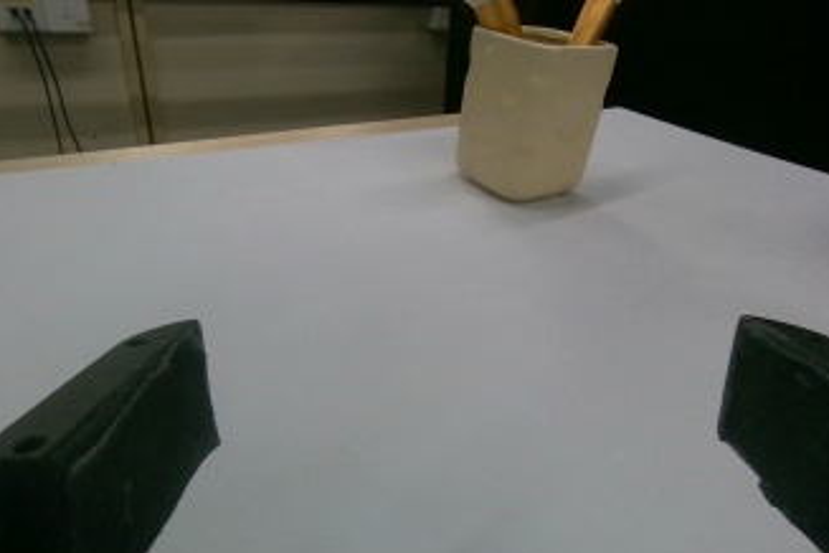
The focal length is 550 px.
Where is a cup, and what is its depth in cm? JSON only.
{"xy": [536, 84], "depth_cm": 35.6}
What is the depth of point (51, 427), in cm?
6.1
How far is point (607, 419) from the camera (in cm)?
22.6
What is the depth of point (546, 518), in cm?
18.4
